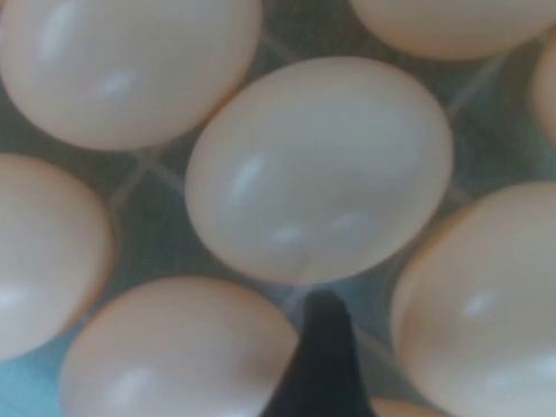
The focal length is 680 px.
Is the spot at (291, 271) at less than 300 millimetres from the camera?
Yes

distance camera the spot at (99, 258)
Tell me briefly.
Estimated at 142 millimetres.

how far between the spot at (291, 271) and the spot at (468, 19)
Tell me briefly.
Roughly 56 millimetres.

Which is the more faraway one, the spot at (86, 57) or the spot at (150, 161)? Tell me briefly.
The spot at (150, 161), by depth.

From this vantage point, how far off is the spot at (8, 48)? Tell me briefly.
127 millimetres.

